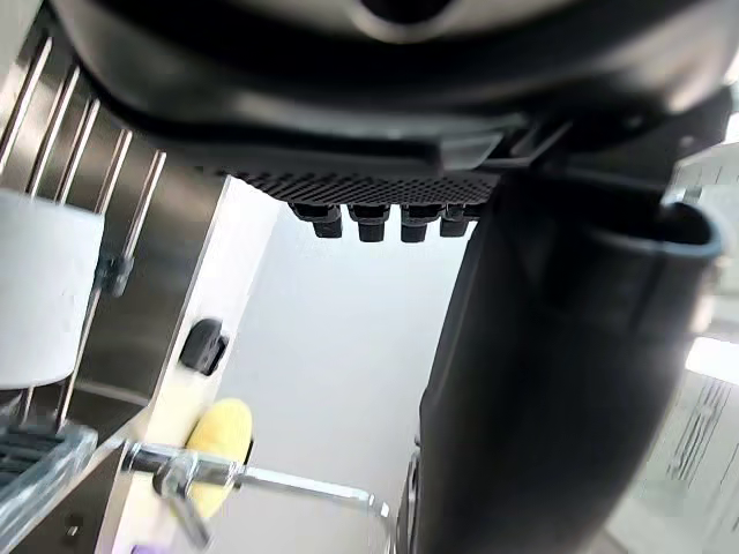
measured distance the surface at (448, 382) to the surface at (88, 50) ... 6.8 cm
the surface at (21, 387) depth value ... 20.2 cm
camera proximity the surface at (88, 50) vs the surface at (448, 382) ... the surface at (88, 50)
camera range to the surface at (561, 488) ... 5.3 cm
camera range to the surface at (425, 85) ... 4.2 cm
